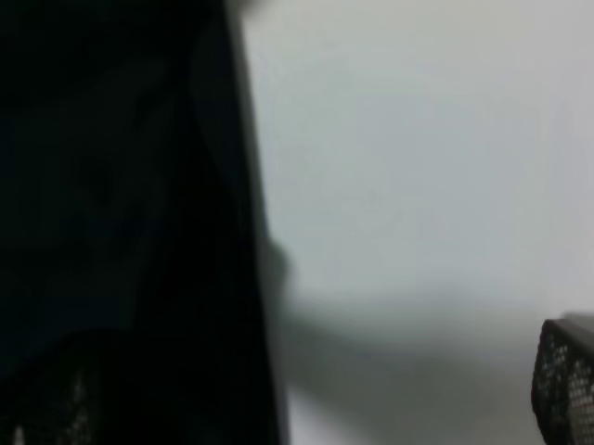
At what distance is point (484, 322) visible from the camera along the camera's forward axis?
0.456ft

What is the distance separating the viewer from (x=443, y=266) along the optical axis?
0.137m

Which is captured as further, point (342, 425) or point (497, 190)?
point (342, 425)

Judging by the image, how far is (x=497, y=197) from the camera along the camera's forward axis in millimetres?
129

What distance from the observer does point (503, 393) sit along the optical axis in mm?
143

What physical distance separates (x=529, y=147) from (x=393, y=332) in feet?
0.184

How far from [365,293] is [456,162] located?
0.131ft

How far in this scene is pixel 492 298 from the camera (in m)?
0.137

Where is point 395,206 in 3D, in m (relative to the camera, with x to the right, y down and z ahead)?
(0.023, -0.004, 0.136)

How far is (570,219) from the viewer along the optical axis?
12.7 cm

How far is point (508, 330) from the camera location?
0.453ft

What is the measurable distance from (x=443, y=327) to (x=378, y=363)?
20 mm

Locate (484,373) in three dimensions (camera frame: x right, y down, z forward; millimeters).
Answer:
(47, 38, 143)

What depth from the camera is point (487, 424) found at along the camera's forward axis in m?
0.147

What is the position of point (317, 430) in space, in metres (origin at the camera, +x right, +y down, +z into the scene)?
(0.005, 0.059, 0.161)

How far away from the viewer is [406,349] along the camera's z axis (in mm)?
147

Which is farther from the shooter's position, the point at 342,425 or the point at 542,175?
the point at 342,425

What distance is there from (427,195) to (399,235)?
0.040 feet

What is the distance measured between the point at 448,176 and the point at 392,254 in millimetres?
24
